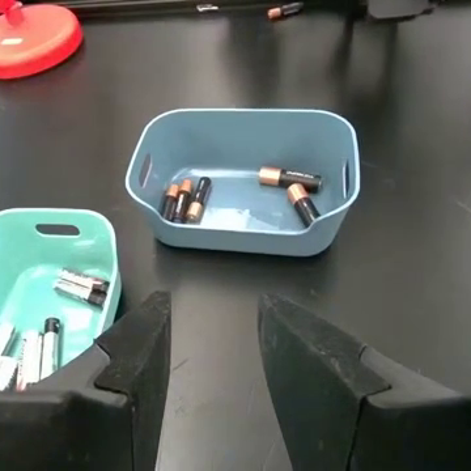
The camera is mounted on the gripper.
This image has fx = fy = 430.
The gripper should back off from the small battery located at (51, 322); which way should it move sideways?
right
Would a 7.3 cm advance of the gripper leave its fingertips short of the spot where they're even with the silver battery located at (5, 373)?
yes
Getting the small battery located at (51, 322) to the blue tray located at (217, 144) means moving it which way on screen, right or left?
right
